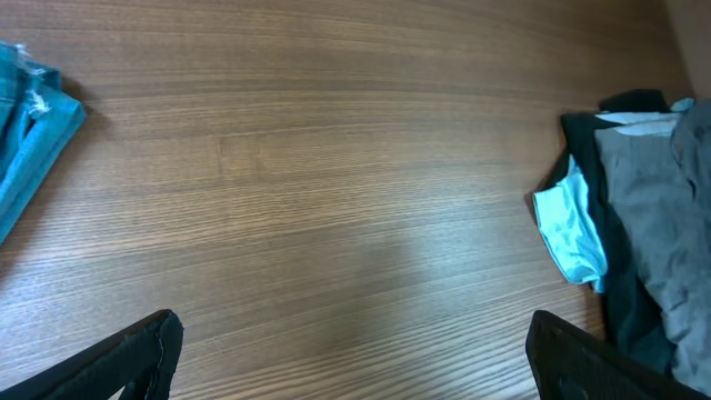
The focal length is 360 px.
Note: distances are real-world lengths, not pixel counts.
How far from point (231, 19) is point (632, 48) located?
28.62 inches

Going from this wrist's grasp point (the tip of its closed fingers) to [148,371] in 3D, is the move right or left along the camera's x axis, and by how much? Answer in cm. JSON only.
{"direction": "left", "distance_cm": 4.7}

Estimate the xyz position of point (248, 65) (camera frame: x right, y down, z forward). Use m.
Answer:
(-0.112, -0.142, 0.374)

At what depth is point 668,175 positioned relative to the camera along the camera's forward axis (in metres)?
0.592

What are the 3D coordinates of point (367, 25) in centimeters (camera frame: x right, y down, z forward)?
(1.4, -21.7, 44.3)

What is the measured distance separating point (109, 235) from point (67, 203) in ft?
0.133

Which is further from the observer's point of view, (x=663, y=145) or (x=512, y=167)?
(x=663, y=145)

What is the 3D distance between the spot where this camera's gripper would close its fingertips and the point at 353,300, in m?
0.284

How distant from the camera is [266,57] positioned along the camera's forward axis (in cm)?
38.3

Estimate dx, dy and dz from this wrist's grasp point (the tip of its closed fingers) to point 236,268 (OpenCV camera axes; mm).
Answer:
(-110, 28, 238)

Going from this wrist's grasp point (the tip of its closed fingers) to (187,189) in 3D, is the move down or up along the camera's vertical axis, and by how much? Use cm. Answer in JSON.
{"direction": "up", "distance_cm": 4.4}

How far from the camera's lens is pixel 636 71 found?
2.184ft

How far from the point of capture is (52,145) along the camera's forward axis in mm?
274

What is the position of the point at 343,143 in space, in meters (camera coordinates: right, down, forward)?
(-0.014, -0.063, 0.400)

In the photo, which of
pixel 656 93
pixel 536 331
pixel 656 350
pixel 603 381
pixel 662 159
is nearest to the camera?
pixel 603 381

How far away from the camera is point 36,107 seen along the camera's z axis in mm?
259

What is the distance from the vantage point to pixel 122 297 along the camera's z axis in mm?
295

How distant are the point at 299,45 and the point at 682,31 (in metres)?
0.841

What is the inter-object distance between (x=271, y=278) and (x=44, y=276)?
17.5 cm

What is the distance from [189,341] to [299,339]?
3.80 inches

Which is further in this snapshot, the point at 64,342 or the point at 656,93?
the point at 656,93

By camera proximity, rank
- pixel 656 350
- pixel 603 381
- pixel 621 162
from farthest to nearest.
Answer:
pixel 621 162, pixel 656 350, pixel 603 381

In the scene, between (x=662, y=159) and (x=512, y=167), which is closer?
(x=512, y=167)

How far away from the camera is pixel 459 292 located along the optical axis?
42.3 cm

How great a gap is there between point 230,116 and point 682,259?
67.8cm

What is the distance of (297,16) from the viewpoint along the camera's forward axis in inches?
16.05

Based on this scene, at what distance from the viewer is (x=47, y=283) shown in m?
0.278
